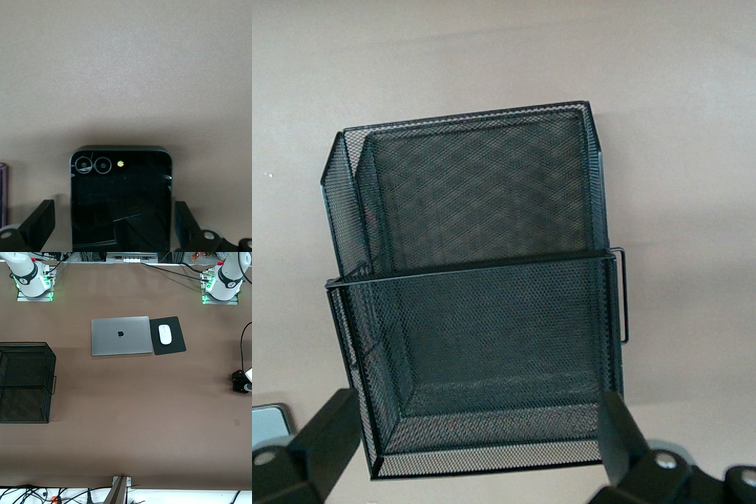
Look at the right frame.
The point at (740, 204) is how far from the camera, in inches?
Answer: Around 18.4 inches.
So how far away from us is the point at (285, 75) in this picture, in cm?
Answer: The depth is 45.9 centimeters.
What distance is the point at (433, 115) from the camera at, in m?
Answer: I'd estimate 0.462 meters.
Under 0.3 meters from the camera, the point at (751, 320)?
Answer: no
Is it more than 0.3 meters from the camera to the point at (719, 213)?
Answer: yes
